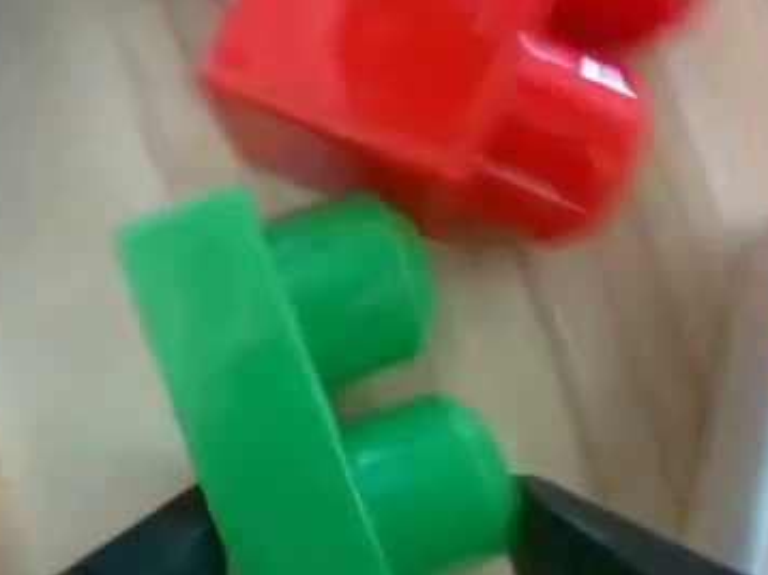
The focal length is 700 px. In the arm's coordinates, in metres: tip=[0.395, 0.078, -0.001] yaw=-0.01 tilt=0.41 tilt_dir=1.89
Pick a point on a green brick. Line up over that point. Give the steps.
Green brick: pixel (314, 434)
Where the gripper would land: (380, 509)
Error right in the picture: about -0.005 m
Error up in the picture: about 0.012 m
Picture right, in the arm's axes = (cos(yaw), sin(yaw)) = (cos(-0.01), sin(-0.01)) = (1.000, -0.010)
Picture up, in the arm's axes = (-sin(yaw), cos(yaw)) = (0.010, 1.000)
Move = error right * picture right + error up * picture up = -0.005 * (1.000, -0.010) + 0.012 * (0.010, 1.000) = (-0.005, 0.012) m
New position = tip + move = (0.395, 0.078) + (-0.005, 0.012) = (0.390, 0.090) m
Length of the move = sqrt((-0.005)^2 + 0.012^2) = 0.013 m
Lined up before moving (within 0.02 m)? 0.013 < 0.02, so yes
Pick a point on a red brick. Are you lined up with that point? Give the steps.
Red brick: pixel (451, 101)
Where the gripper would land: (380, 509)
Error right in the picture: about 0.011 m
Error up in the picture: about 0.052 m
Picture right, in the arm's axes = (cos(yaw), sin(yaw)) = (cos(-0.01), sin(-0.01)) = (1.000, -0.010)
Picture up, in the arm's axes = (-sin(yaw), cos(yaw)) = (0.010, 1.000)
Move = error right * picture right + error up * picture up = 0.011 * (1.000, -0.010) + 0.052 * (0.010, 1.000) = (0.012, 0.052) m
New position = tip + move = (0.395, 0.078) + (0.012, 0.052) = (0.407, 0.130) m
Length of the move = sqrt(0.012^2 + 0.052^2) = 0.053 m
Lined up (within 0.02 m)? 0.053 >= 0.02, so no
